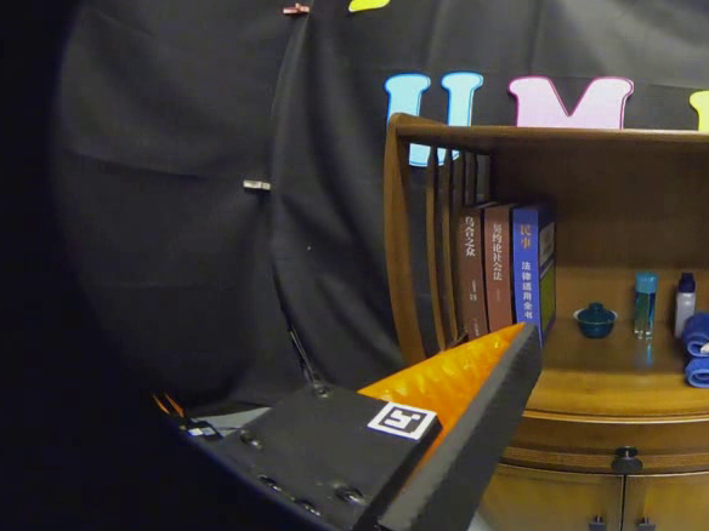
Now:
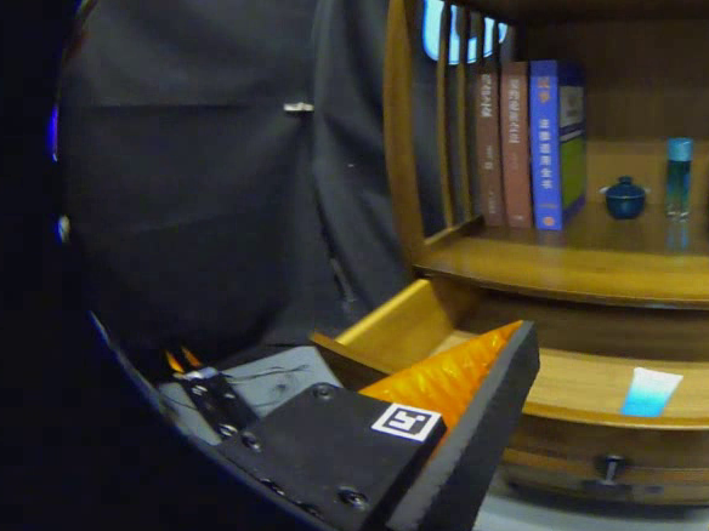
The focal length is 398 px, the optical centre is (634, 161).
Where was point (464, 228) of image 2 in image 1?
hidden
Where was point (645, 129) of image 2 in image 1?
[611, 256]
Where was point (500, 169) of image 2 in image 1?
[485, 301]
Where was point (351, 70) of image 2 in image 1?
[311, 151]
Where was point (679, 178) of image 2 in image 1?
[644, 306]
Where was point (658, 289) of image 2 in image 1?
[642, 414]
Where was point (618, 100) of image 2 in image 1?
[585, 229]
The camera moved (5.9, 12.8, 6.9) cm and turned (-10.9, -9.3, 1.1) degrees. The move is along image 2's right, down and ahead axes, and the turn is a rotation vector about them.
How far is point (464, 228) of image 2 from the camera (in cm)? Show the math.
In image 1: hidden, so can't triangulate
Depth ≈ 50.8 cm
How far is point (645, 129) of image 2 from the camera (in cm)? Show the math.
In image 1: (611, 256)
Lens distortion: too large to triangulate
Depth ≈ 68.6 cm
